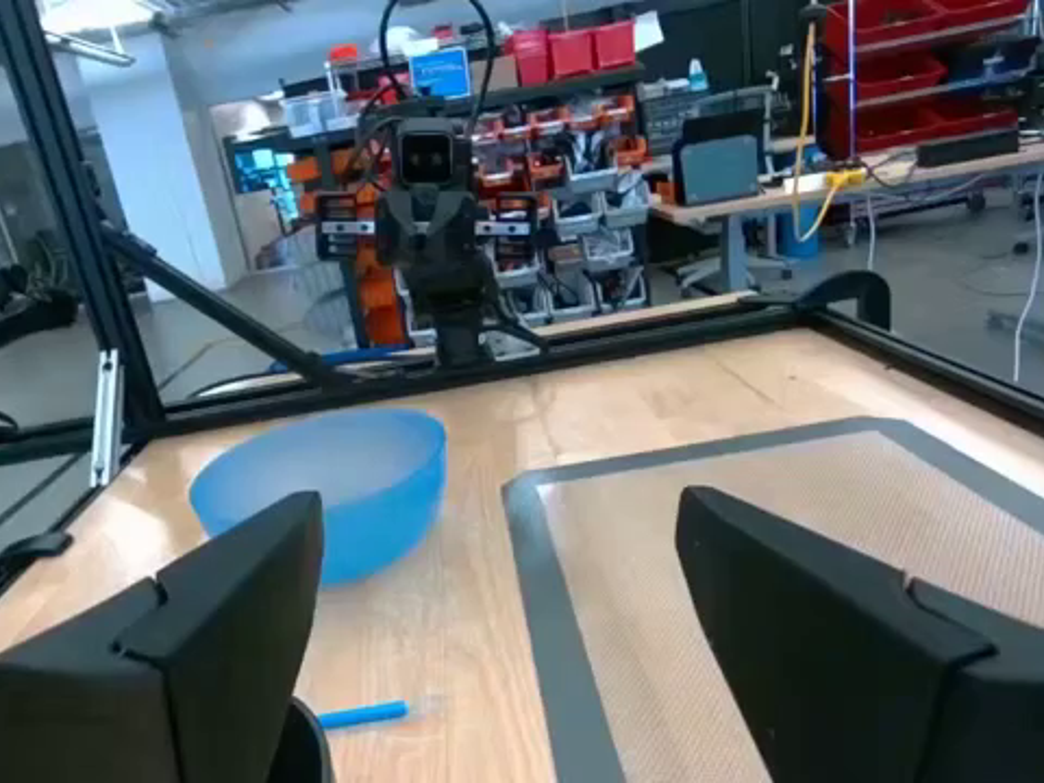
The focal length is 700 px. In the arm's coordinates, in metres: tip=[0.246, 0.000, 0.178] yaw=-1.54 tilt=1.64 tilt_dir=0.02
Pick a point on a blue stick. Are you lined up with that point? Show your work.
Blue stick: pixel (390, 710)
Spot straight below the gripper: below the image
Offset right in the image ≈ -0.064 m
Offset up in the image ≈ 0.173 m
Image right, in the arm's axes = (cos(yaw), sin(yaw)) = (cos(-1.54), sin(-1.54)) = (0.031, -1.000)
Image up, in the arm's axes = (-sin(yaw), cos(yaw)) = (1.000, 0.031)
Move = offset right · image right + offset up · image up = -0.064 · (0.031, -1.000) + 0.173 · (1.000, 0.031) = (0.171, 0.069) m
Target = tip + move = (0.246, 0.000) + (0.171, 0.069) = (0.417, 0.069) m
Distance to move = √(0.171² + 0.069²) = 0.184 m
Lined up (within 0.02 m)? 0.184 ≥ 0.02, so no
